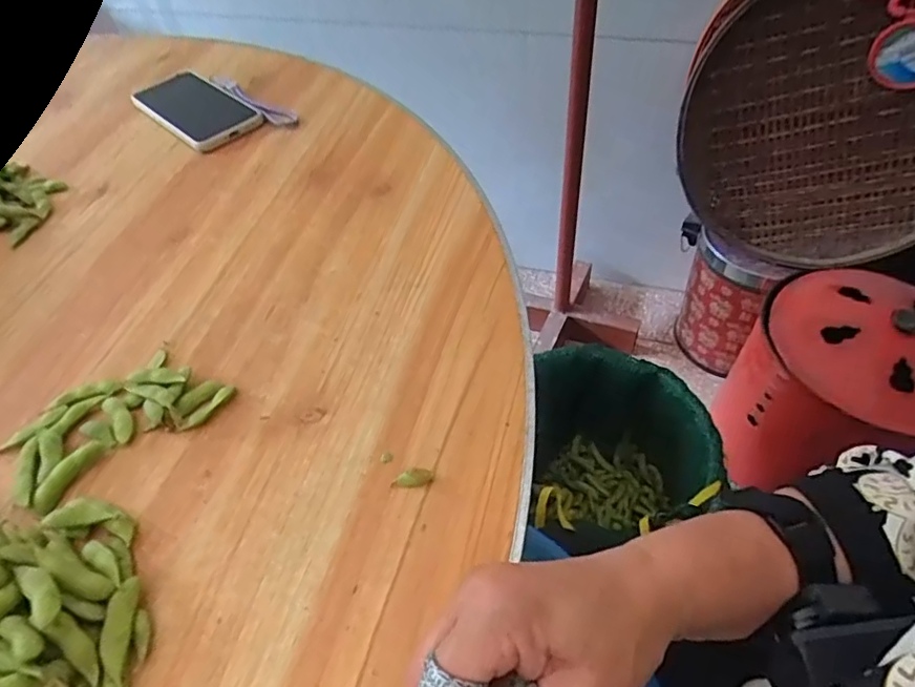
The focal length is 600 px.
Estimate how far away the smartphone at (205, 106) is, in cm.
63.0
